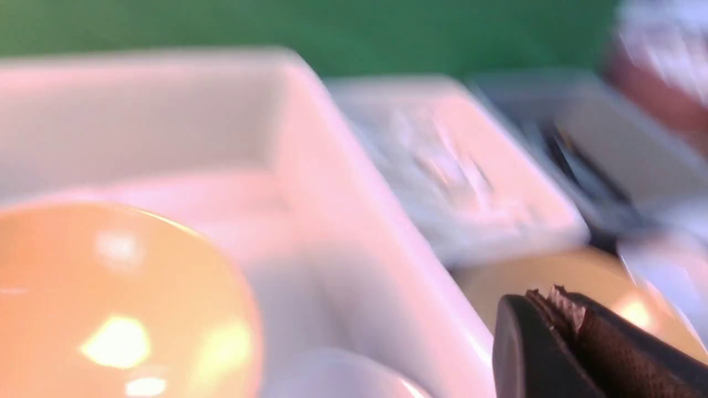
* **sensor-to-surface at <126, 168> distance:** 567 mm.
* **distance from the surface at <126, 168> to the surface at <630, 92>:** 726 mm.
* **depth at the surface at <232, 145>:** 599 mm.
* **depth order the surface at <340, 278> vs the surface at <630, 92> - farther:** The surface at <630, 92>.
